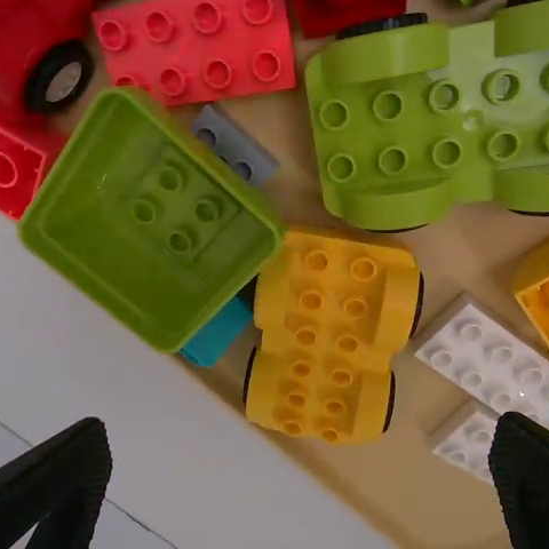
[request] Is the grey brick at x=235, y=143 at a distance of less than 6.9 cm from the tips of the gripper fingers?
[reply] No.
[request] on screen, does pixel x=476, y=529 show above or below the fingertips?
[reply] Below.
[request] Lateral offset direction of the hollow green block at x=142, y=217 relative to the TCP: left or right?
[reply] left
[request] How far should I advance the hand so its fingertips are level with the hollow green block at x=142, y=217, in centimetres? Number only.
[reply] 7.9
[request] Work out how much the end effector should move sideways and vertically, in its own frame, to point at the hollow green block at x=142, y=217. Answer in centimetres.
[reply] 5.5 left, 2.3 up
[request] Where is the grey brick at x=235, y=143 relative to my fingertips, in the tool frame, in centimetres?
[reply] 2.4 left, 4.6 up, 9.6 forward
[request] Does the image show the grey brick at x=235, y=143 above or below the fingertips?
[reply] Above.
